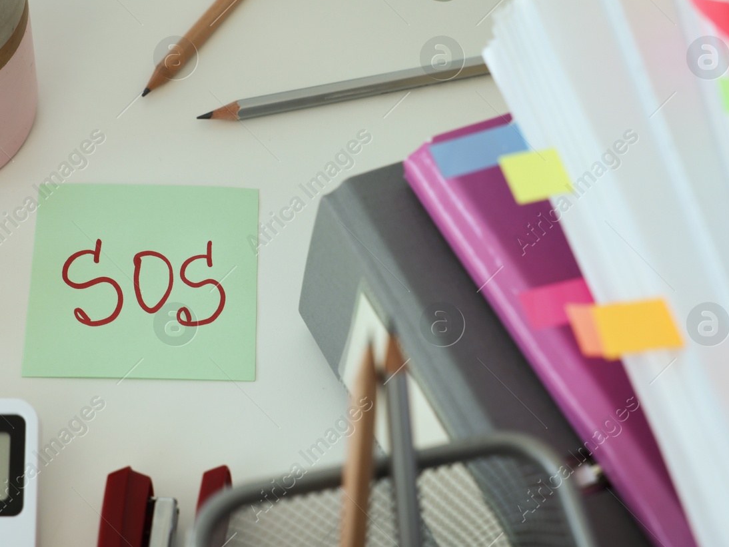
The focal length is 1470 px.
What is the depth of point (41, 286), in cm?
46.9
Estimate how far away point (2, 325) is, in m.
0.46
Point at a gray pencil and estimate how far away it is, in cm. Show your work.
Position in the image: (348, 90)
Opposite edges: (198, 118), (486, 66)
Size in the image = √((486 - 198)² + (118 - 66)²) = 293 px
True size ≈ 10.2 cm
Depth = focal length × true size / size in the image = 1470 × 10.2 / 293 = 51.2 cm
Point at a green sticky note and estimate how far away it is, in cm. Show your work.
Position in the image: (143, 284)
Opposite edges: (30, 294), (256, 273)
Size in the image = √((256 - 30)² + (294 - 273)²) = 227 px
True size ≈ 7.3 cm
Depth = focal length × true size / size in the image = 1470 × 7.3 / 227 = 47.3 cm
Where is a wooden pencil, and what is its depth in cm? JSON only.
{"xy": [224, 3], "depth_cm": 52.8}
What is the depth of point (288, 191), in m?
0.50
